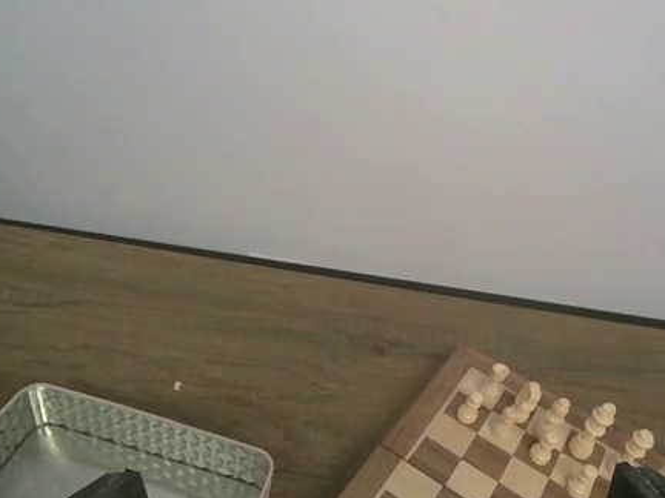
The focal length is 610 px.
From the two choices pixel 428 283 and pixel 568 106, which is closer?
pixel 568 106

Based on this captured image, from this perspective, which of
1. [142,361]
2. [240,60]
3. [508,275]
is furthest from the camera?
[508,275]

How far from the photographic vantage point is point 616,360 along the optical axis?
1.908 ft

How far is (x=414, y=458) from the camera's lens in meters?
0.424

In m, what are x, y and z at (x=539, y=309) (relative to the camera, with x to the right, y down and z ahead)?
(0.230, 0.067, 0.652)

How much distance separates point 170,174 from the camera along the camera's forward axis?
592mm

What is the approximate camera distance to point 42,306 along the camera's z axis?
0.521 metres

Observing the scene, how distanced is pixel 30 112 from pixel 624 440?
58.7 cm

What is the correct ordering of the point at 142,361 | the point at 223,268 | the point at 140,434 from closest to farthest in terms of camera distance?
the point at 140,434 < the point at 142,361 < the point at 223,268

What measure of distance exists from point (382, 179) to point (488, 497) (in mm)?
307

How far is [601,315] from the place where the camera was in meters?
0.661

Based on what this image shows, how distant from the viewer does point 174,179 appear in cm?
59.6

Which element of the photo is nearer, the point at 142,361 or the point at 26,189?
the point at 142,361

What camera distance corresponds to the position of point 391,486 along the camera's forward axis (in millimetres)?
403

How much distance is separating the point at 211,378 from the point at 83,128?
0.858 feet

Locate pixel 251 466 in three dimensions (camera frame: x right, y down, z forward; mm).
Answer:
(-54, 145, 397)

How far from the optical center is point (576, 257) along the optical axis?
63.1cm

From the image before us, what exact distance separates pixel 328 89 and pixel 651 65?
0.280 meters

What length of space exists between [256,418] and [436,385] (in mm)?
147

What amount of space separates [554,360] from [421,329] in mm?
134

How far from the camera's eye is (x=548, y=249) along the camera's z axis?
627 mm

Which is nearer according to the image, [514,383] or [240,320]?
[514,383]

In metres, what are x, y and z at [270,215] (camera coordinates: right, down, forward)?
(-0.062, -0.032, 0.615)
